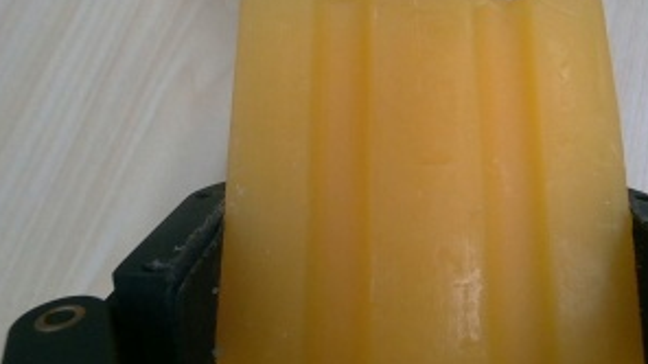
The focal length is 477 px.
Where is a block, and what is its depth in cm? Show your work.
Pixel: (419, 224)
Edges: (226, 212), (629, 212)
Size in the image = 629 - 226 = 403 px
Actual size: about 6.7 cm
Distance from the camera = focal length * actual size / size in the image = 477 * 6.7 / 403 = 7.9 cm
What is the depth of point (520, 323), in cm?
7.4
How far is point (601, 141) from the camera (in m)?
0.080
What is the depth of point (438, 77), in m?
0.082
